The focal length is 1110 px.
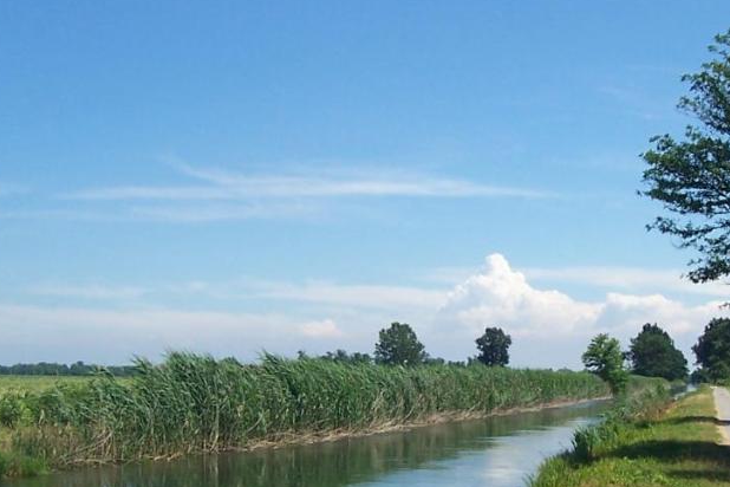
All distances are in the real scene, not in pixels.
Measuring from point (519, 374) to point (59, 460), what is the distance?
46447mm

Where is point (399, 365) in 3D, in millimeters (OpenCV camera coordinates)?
(1729, 5964, 54090)

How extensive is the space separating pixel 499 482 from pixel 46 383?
47.5 m

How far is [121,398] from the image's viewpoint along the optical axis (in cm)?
3171

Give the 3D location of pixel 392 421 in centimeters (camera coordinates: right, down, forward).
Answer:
(124, 778, 4850)

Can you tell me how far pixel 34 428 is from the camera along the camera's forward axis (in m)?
29.5

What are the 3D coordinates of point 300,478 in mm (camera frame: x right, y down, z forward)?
(-1595, 5918, 28172)

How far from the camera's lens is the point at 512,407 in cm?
6935

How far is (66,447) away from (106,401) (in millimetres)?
2043

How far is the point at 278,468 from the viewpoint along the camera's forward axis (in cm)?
3066

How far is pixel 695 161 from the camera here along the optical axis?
35.8 metres

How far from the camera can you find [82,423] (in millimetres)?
30163

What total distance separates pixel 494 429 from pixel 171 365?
68.8 feet

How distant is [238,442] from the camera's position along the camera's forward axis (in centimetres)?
3610

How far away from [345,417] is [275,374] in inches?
191

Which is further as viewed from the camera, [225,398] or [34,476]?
[225,398]

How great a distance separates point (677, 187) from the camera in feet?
119

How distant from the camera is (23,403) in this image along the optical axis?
3078cm

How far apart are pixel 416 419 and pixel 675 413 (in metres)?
12.4
